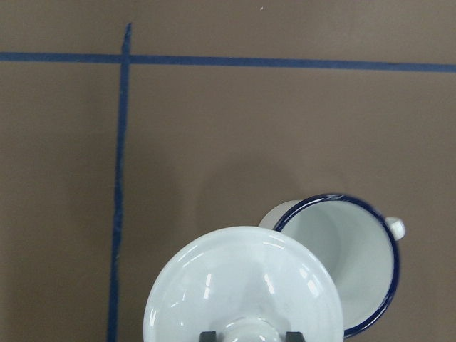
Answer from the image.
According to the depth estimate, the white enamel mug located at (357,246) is 0.300 meters from the camera.
